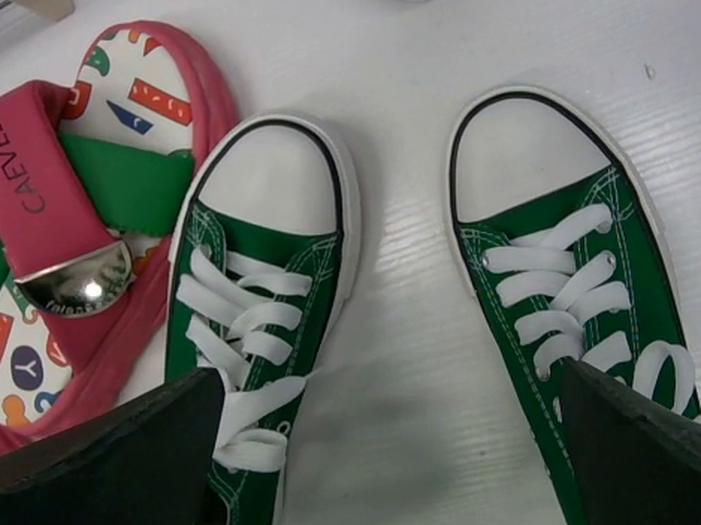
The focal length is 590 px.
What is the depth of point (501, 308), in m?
0.260
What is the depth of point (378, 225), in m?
0.321
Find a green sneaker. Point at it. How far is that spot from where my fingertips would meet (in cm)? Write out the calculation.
Where the fingertips would meet: at (388, 377), depth ≈ 14.9 cm
Green sneaker: at (561, 252), depth ≈ 24.9 cm
Forward = object depth - fingertip depth = 24.9 - 14.9 = 10.0 cm
Right of the fingertips ≈ 6.9 cm
Down from the fingertips ≈ -4.0 cm
Distance = √(forward² + right² + down²) = √(10.0² + 6.9² + (-4.0)²) = 12.8 cm
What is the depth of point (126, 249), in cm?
30.1
